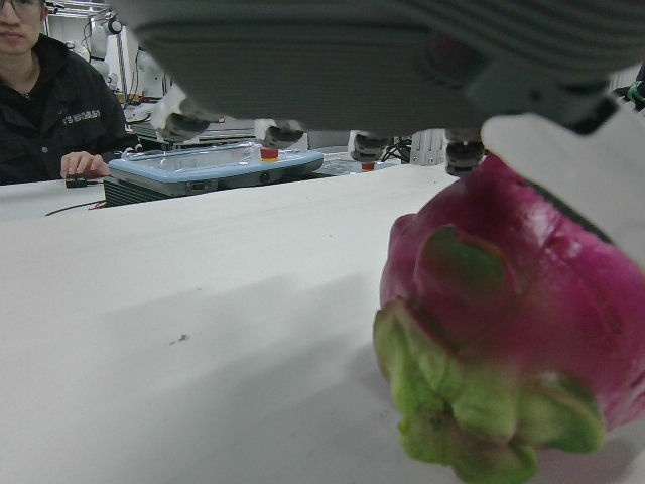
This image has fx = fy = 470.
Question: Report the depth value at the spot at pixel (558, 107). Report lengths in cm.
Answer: 7.7

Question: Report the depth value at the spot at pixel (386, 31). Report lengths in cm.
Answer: 7.7

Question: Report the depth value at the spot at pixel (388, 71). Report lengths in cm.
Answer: 8.5

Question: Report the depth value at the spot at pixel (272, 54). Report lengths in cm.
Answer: 8.3

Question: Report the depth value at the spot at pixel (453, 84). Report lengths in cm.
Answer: 8.6

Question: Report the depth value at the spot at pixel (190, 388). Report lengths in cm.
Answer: 20.5

